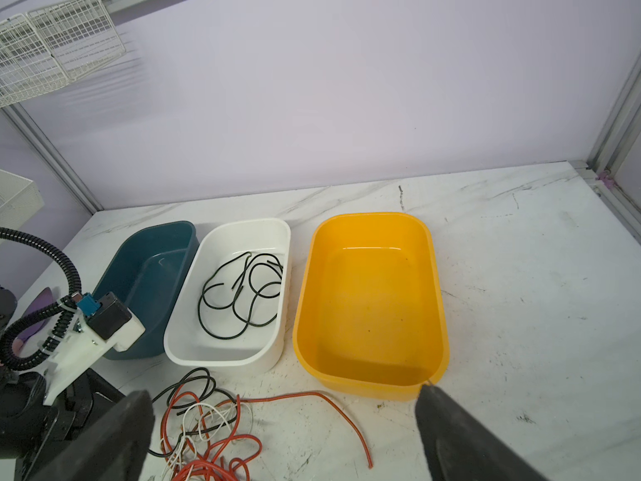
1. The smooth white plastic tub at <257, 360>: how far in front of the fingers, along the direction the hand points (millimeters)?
171 mm
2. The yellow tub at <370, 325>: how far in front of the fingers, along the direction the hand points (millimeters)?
229 mm
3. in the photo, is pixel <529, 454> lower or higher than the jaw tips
lower
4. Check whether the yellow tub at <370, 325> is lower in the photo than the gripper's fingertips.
no
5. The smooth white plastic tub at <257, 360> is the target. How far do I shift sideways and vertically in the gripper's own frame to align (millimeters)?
25 mm to the left / 173 mm down
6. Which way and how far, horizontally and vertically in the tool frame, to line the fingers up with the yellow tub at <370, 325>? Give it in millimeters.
125 mm to the right / 179 mm down
